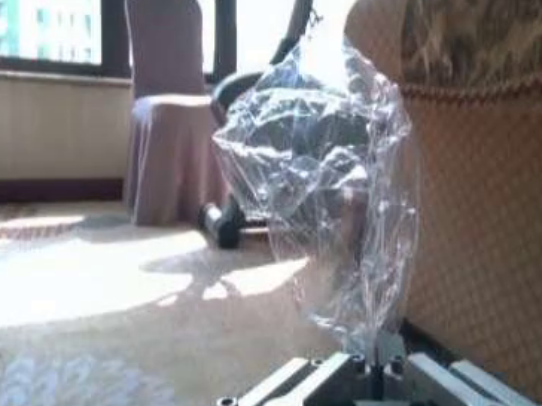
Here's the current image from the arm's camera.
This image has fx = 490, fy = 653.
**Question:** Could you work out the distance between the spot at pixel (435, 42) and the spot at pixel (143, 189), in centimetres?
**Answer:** 160.1 centimetres.

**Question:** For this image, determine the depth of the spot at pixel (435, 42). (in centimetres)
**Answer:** 81.4 centimetres.

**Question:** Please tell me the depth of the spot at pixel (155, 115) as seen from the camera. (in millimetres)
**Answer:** 2187 millimetres.

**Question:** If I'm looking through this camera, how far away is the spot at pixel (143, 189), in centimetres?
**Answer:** 217.7 centimetres.

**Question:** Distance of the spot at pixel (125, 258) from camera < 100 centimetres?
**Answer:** No.

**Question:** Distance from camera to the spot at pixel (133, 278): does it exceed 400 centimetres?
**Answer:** No.

